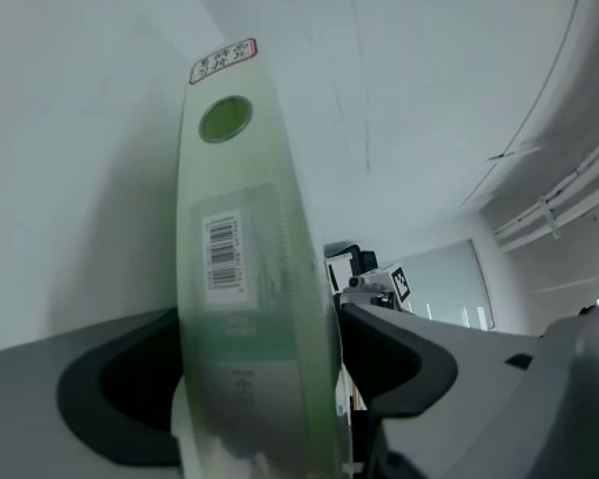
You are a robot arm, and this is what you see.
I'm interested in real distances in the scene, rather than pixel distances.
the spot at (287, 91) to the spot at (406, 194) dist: 1.16 meters.
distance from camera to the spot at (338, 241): 2.12 meters.
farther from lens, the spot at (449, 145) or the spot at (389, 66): The spot at (449, 145).
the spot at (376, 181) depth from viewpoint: 1.15 meters.
